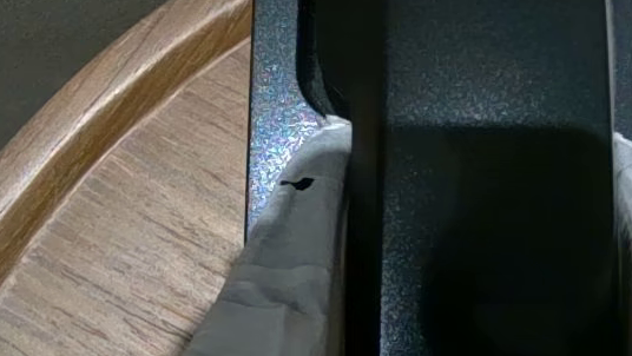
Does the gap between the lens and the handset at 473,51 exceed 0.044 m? yep
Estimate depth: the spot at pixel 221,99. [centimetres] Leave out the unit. 18.8
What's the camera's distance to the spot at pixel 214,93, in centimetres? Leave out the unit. 18.8
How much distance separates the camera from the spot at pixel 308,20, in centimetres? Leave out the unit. 12.9
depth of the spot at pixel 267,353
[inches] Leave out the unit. 2.9
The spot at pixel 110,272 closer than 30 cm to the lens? yep
